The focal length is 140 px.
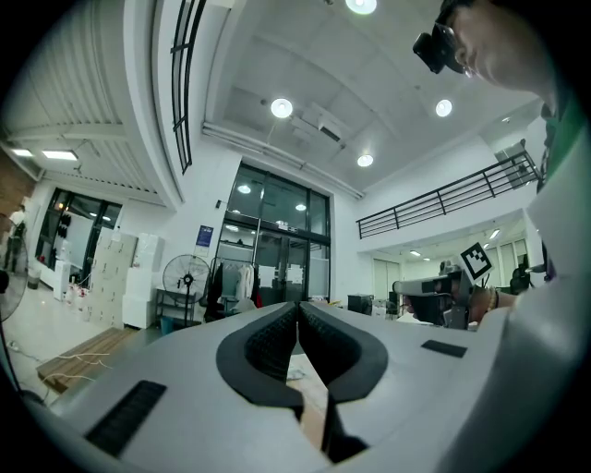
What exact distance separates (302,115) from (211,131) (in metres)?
2.924

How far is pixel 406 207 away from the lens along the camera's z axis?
4.395 meters

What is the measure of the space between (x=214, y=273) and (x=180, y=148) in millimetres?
2890

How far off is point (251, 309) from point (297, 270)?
2.110 m

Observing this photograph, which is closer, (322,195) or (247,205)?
(247,205)

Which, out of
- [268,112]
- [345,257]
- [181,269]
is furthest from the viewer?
[345,257]

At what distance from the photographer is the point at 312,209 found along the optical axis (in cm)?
554.5

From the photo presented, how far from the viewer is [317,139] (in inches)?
159.03

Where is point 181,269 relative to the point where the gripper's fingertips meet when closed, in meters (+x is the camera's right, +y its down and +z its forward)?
(-2.023, 0.518, 1.915)

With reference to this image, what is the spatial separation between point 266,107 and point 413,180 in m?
5.998

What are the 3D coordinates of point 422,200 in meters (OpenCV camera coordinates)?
(4.472, -1.310, 3.931)

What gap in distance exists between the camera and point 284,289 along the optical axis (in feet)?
13.493

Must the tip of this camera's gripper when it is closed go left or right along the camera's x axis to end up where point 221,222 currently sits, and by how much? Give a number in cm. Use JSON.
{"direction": "left", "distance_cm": 188.4}

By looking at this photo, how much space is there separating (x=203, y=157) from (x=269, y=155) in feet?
6.777

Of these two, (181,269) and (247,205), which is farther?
(247,205)

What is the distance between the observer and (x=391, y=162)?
4.996 metres

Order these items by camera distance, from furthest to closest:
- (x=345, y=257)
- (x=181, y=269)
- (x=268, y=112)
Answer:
(x=345, y=257), (x=268, y=112), (x=181, y=269)

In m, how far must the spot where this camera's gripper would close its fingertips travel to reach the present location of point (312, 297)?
4.888

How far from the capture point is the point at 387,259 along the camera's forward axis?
282.83 inches

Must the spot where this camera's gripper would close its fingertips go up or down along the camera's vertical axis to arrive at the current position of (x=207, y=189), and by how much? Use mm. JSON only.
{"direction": "up", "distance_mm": 1279}

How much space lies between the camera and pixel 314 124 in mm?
3649

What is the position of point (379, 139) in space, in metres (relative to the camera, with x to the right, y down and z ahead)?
(3.176, -3.735, 4.260)

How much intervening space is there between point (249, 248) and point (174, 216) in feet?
6.796

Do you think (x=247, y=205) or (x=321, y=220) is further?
(x=321, y=220)

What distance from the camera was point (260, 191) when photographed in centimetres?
447.0

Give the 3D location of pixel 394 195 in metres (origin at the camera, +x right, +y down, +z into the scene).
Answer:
(4.025, -1.702, 4.969)

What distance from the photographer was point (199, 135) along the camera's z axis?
3.131 metres
